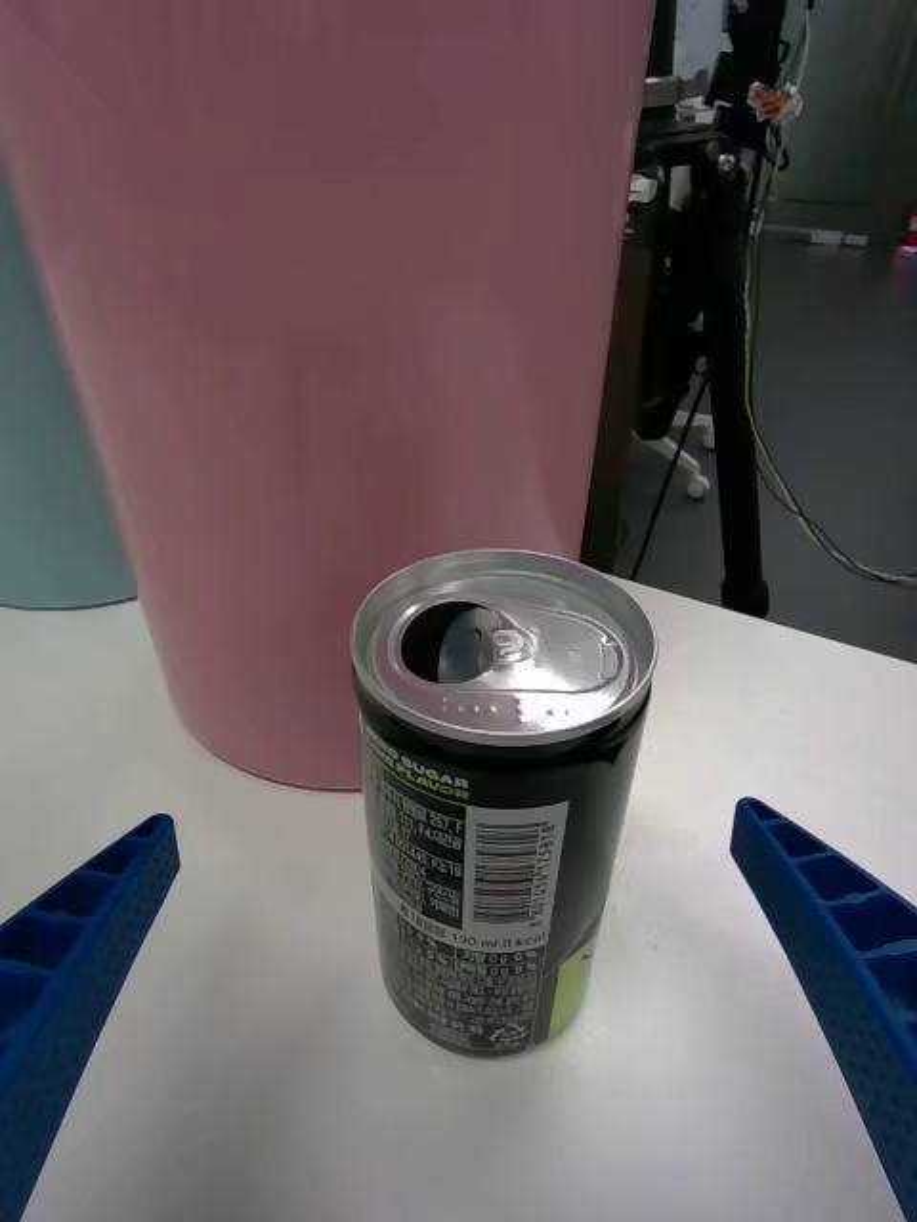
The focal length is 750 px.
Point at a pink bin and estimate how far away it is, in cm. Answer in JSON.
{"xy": [325, 365], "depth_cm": 15.1}
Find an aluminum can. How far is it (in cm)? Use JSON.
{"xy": [501, 795], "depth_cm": 11.5}
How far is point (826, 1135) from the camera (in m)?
0.16
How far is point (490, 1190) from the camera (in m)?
0.15
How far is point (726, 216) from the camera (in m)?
0.62
